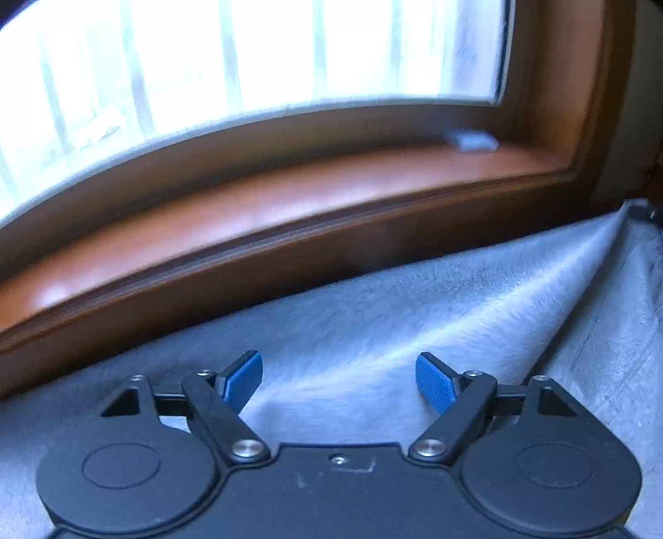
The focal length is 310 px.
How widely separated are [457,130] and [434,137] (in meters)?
0.03

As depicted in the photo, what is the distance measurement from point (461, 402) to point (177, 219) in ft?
0.65

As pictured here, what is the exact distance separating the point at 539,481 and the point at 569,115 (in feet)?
1.19

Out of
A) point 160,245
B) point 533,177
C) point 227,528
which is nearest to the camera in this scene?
point 227,528

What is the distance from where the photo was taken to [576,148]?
242 millimetres

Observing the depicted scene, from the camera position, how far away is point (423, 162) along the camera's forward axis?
0.790 ft

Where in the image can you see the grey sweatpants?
(373,315)

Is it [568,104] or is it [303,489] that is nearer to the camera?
[303,489]

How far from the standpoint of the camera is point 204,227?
0.589 feet

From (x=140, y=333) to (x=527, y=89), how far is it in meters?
0.45

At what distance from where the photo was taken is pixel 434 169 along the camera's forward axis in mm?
231

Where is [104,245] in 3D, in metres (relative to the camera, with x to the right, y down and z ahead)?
(-0.170, -0.029, 0.172)

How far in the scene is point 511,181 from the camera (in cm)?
23.3

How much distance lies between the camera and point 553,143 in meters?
0.26

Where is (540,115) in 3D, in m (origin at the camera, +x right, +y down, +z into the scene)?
(0.231, -0.198, 0.263)

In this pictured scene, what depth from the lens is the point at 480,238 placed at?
10.06 inches

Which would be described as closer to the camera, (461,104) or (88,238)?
(88,238)

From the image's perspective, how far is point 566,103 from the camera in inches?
8.95
